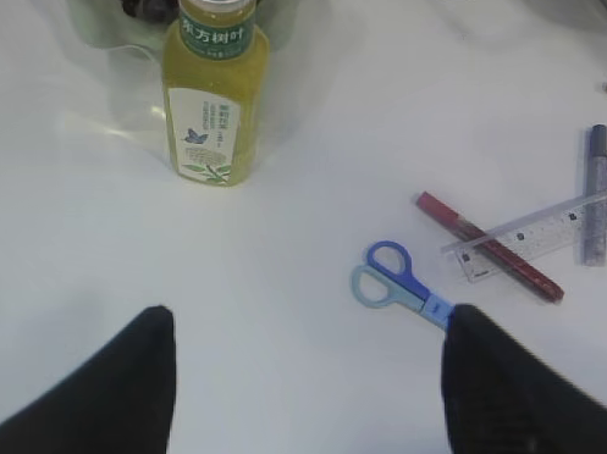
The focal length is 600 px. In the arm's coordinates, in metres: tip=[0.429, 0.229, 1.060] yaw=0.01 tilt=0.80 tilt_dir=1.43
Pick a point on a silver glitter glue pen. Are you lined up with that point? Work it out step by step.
Silver glitter glue pen: at (596, 230)
Going straight down, the gripper lands at: (234, 421)
Error right in the image ≈ 0.278 m
Error up in the image ≈ 0.147 m
Image right, in the arm's axes = (cos(yaw), sin(yaw)) = (cos(0.01), sin(0.01)) = (1.000, 0.010)
Image up, in the arm's axes = (-sin(yaw), cos(yaw)) = (-0.010, 1.000)
Move = error right × image right + error up × image up = 0.278 × (1.000, 0.010) + 0.147 × (-0.010, 1.000) = (0.277, 0.150) m
Goal = tip + move = (0.429, 0.229) + (0.277, 0.150) = (0.706, 0.379) m
Length of the move = √(0.277² + 0.150²) = 0.315 m
Lined up (within 0.02 m)? 0.315 ≥ 0.02, so no
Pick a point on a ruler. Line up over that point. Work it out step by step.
Ruler: at (534, 236)
Going straight down, the gripper lands at: (234, 421)
Error right in the image ≈ 0.229 m
Error up in the image ≈ 0.141 m
Image right, in the arm's axes = (cos(yaw), sin(yaw)) = (cos(0.01), sin(0.01)) = (1.000, 0.010)
Image up, in the arm's axes = (-sin(yaw), cos(yaw)) = (-0.010, 1.000)
Move = error right × image right + error up × image up = 0.229 × (1.000, 0.010) + 0.141 × (-0.010, 1.000) = (0.228, 0.143) m
Goal = tip + move = (0.429, 0.229) + (0.228, 0.143) = (0.657, 0.372) m
Length of the move = √(0.228² + 0.143²) = 0.269 m
Lined up to begin with (within 0.02 m)? 0.269 ≥ 0.02, so no
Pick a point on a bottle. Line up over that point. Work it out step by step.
Bottle: at (216, 50)
Going straight down, the gripper lands at: (234, 421)
Error right in the image ≈ -0.027 m
Error up in the image ≈ 0.180 m
Image right, in the arm's axes = (cos(yaw), sin(yaw)) = (cos(0.01), sin(0.01)) = (1.000, 0.010)
Image up, in the arm's axes = (-sin(yaw), cos(yaw)) = (-0.010, 1.000)
Move = error right × image right + error up × image up = -0.027 × (1.000, 0.010) + 0.180 × (-0.010, 1.000) = (-0.029, 0.180) m
Goal = tip + move = (0.429, 0.229) + (-0.029, 0.180) = (0.400, 0.409) m
Length of the move = √((-0.029)² + 0.180²) = 0.182 m
Lined up to begin with (within 0.02 m)? 0.182 ≥ 0.02, so no
